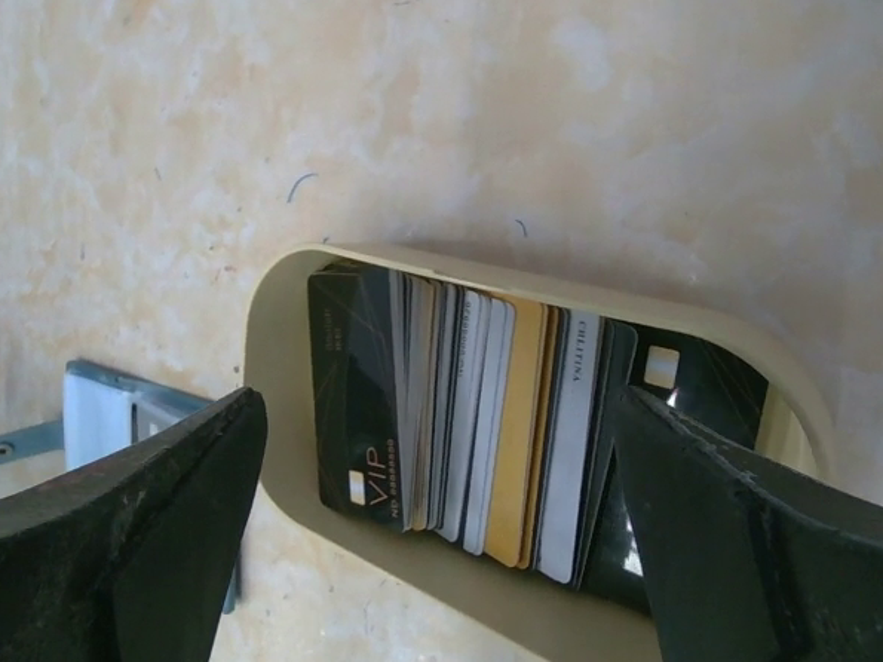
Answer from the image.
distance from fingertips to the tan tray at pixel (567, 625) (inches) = 3.3
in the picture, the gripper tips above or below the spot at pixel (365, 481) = above
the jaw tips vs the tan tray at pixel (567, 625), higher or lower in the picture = higher
